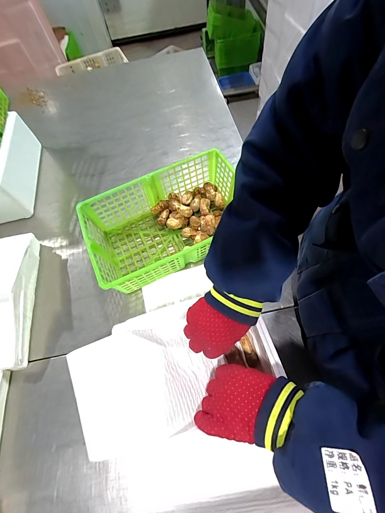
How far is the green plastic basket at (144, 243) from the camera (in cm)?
54.9
